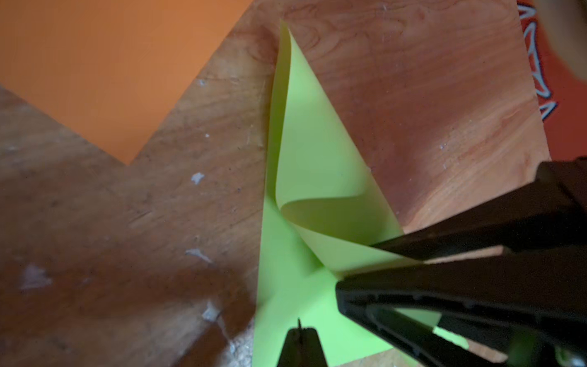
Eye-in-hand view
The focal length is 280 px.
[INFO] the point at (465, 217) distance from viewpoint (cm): 11
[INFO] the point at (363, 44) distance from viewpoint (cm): 17
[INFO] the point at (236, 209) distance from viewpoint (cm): 11
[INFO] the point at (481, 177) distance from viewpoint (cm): 25
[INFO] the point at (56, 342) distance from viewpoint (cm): 8
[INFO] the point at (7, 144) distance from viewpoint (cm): 8
